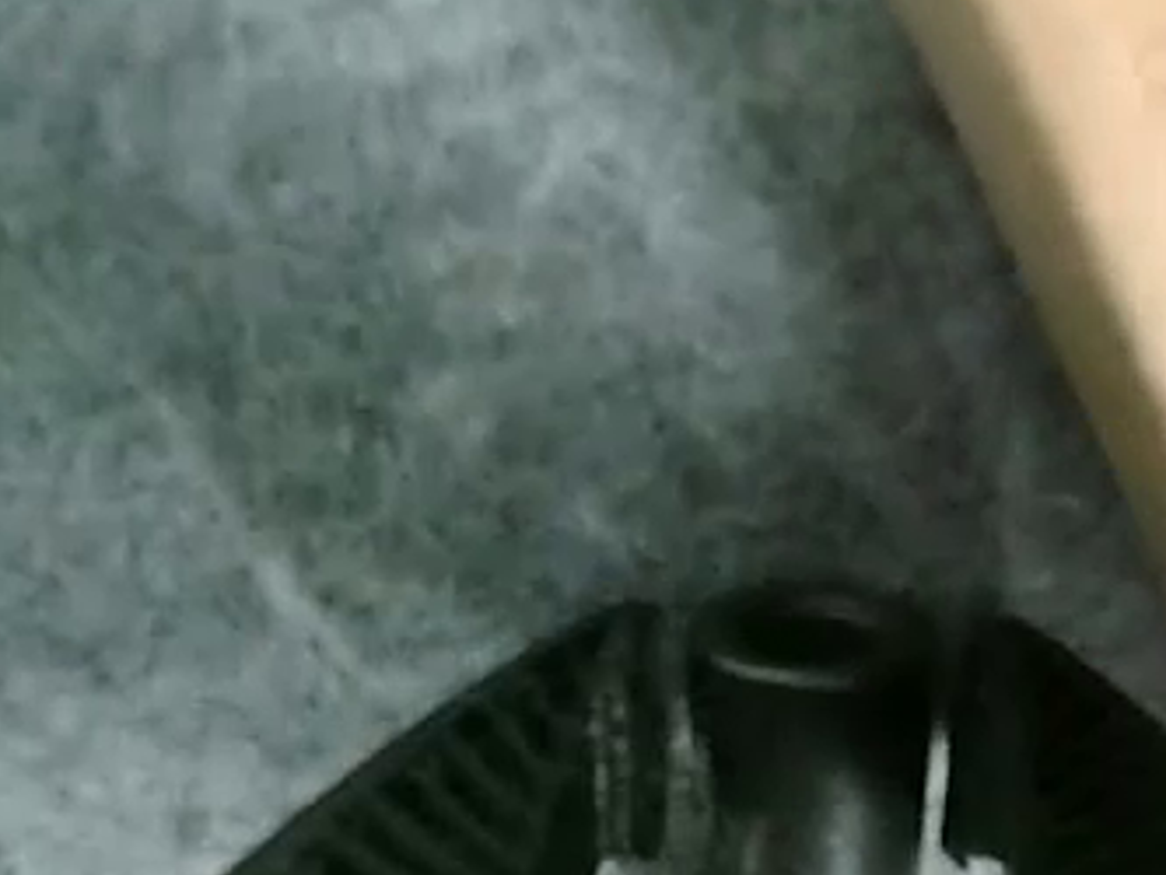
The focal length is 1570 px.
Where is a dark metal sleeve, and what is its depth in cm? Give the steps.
Pixel: (810, 680)
Edge pixels: (706, 848), (916, 855)
Size in the image = √((916 − 706)² + (855 − 848)²) = 210 px
Actual size ≈ 1.4 cm
Depth = focal length × actual size ÷ size in the image = 1570 × 1.4 ÷ 210 = 10.5 cm
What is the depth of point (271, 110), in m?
0.11
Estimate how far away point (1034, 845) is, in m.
0.10
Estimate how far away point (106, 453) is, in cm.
11.9
